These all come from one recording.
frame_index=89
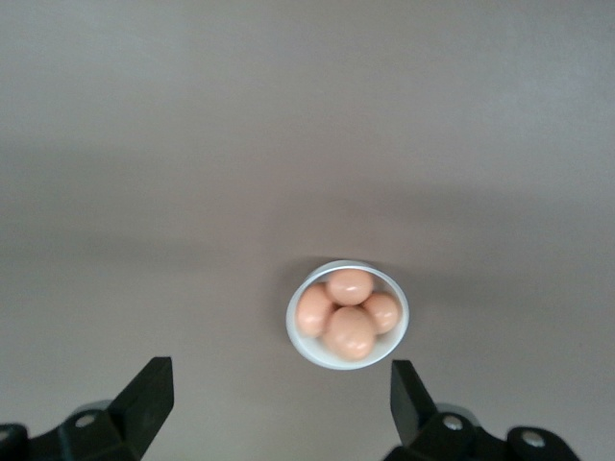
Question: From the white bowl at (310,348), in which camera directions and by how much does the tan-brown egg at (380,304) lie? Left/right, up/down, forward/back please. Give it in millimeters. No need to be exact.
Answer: Right by 70 millimeters / up by 48 millimeters / back by 16 millimeters.

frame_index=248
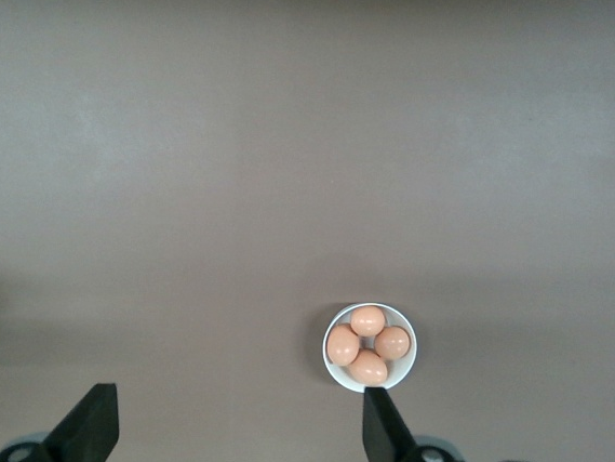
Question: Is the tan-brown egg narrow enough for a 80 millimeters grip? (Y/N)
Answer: Y.

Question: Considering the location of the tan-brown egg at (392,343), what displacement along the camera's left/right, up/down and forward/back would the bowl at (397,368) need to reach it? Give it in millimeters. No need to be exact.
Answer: Left by 10 millimeters / up by 36 millimeters / back by 15 millimeters.

